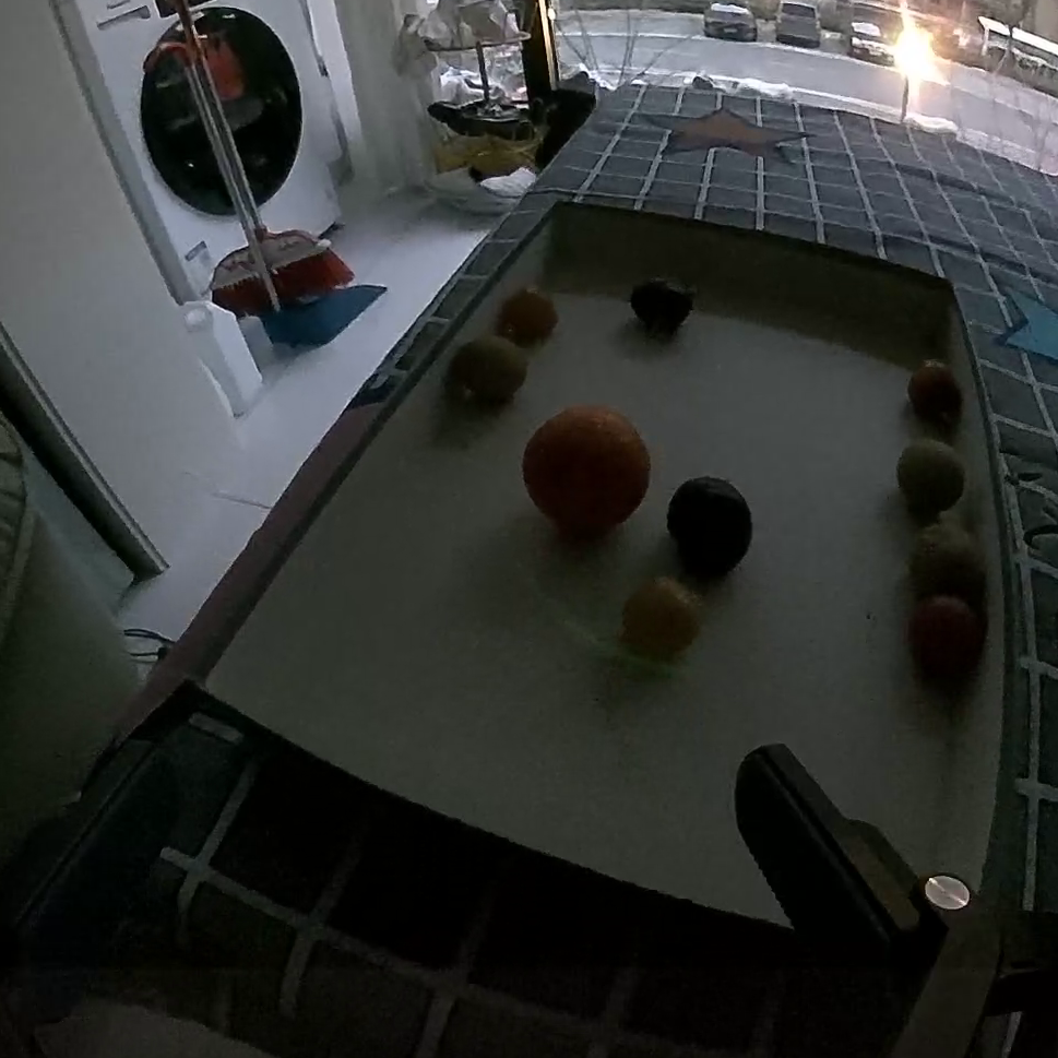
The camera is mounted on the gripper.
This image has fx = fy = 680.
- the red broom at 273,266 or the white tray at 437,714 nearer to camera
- the white tray
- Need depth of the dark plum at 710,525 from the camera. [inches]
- roughly 7.3 inches
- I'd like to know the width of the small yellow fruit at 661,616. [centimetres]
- roughly 2.1 centimetres
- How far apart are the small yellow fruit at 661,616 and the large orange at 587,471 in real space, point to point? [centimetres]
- roughly 4.8 centimetres
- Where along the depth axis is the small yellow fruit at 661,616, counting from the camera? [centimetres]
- roughly 17.4 centimetres
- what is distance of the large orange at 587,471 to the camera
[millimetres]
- roughly 194 millimetres
